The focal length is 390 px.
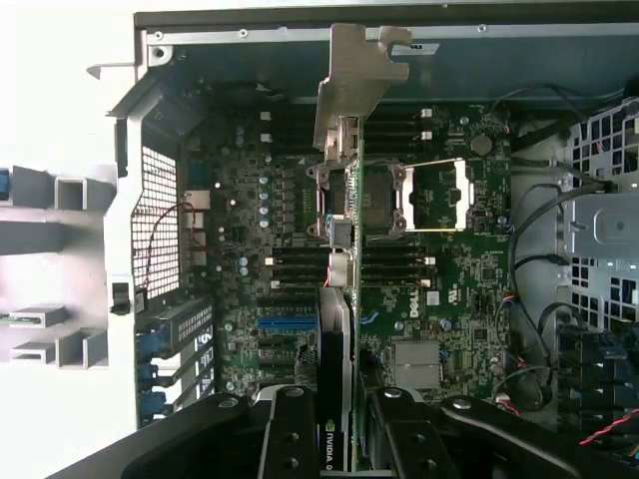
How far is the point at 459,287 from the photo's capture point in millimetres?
377

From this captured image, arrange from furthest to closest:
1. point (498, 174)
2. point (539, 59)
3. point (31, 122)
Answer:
1. point (31, 122)
2. point (498, 174)
3. point (539, 59)

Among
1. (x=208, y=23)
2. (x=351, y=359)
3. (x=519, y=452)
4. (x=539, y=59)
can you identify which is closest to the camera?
(x=519, y=452)

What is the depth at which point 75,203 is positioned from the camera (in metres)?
0.37

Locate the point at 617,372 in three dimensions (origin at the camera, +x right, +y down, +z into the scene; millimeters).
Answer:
(231, 99, 300)

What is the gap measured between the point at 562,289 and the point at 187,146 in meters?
0.39

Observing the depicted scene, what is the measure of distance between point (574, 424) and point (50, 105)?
573mm

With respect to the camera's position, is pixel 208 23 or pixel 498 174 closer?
pixel 208 23

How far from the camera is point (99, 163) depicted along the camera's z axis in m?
0.40

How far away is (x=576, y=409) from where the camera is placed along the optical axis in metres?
0.31

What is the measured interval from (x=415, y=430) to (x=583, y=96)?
1.282 ft

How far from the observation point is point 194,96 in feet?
1.00

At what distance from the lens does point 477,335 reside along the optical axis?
37.6cm

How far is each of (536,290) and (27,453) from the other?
1.818 ft

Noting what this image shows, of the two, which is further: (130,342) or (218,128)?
(218,128)

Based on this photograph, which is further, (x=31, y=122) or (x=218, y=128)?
(x=31, y=122)

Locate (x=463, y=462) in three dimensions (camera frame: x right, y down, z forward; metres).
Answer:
(0.035, 0.053, 0.094)

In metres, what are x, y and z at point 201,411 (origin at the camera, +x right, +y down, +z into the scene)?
(-0.028, 0.040, 0.093)

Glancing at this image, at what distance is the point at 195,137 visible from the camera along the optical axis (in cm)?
35.3

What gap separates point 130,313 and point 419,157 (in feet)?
0.92

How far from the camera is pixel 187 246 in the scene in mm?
363

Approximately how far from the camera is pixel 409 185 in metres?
0.36

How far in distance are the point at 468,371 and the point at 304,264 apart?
0.626 feet
